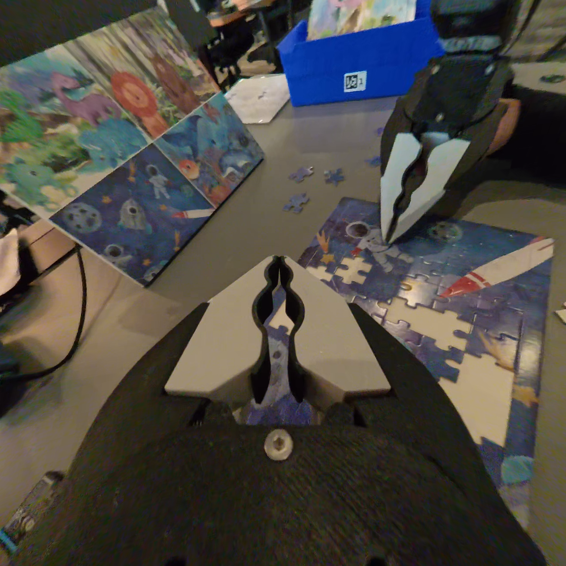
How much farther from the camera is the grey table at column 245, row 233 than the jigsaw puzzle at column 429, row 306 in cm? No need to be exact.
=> 10 cm
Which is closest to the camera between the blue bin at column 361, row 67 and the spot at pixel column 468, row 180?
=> the spot at pixel column 468, row 180
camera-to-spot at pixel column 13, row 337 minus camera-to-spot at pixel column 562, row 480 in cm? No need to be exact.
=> 15 cm
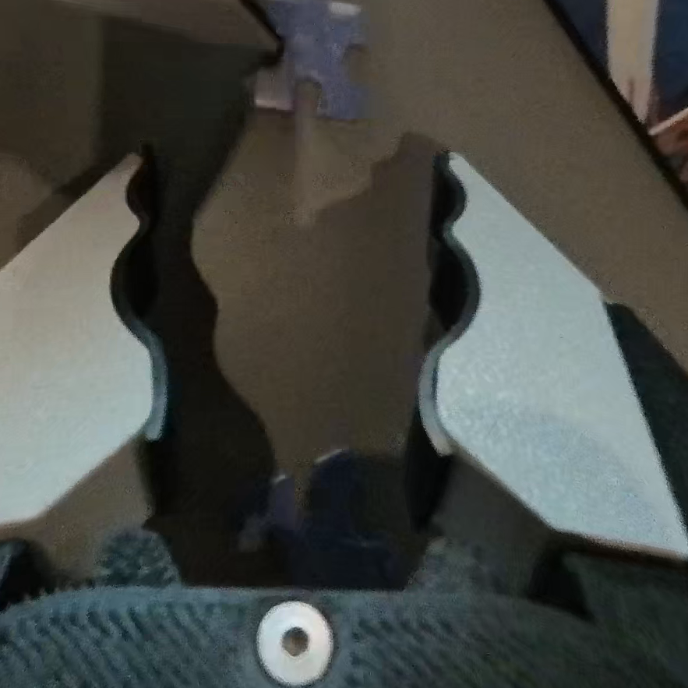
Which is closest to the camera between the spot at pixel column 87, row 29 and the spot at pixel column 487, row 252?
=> the spot at pixel column 487, row 252
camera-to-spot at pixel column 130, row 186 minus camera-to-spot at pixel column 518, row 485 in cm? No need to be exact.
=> 4 cm
